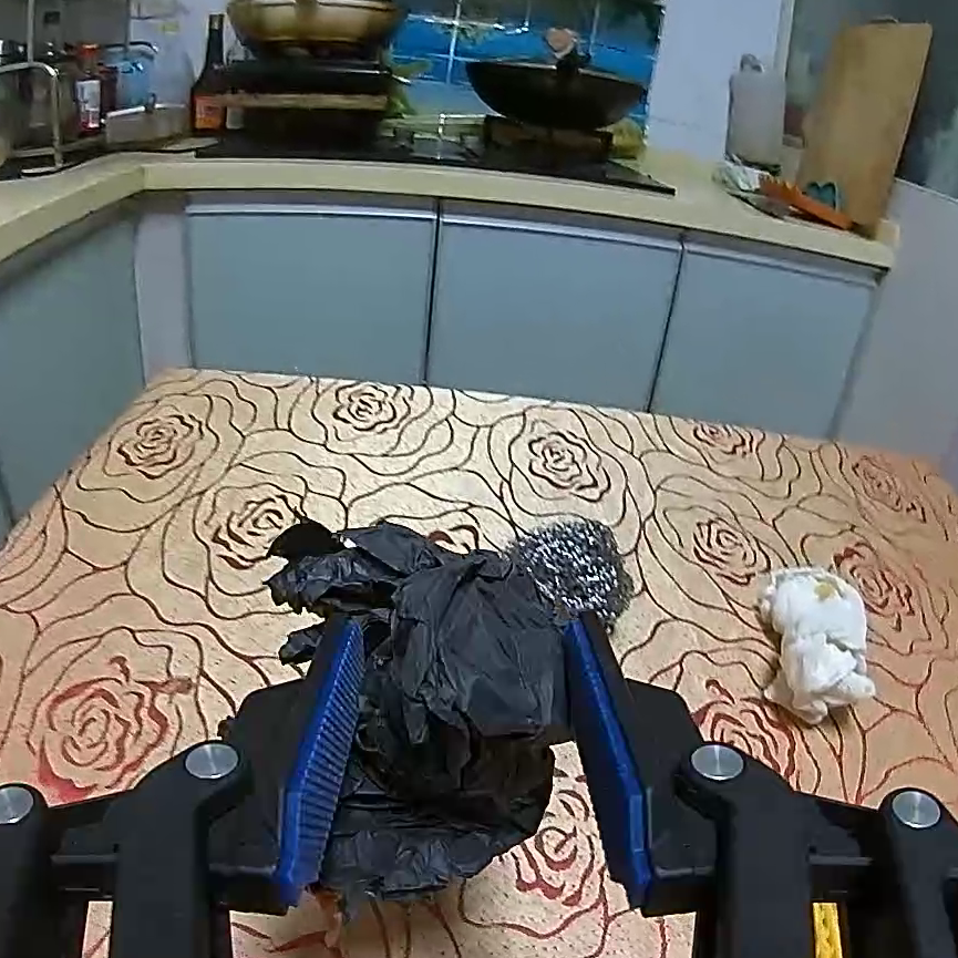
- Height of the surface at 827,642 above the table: 37 mm.
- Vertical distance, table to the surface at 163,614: 0 mm.
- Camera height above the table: 221 mm.
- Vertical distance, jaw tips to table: 122 mm.
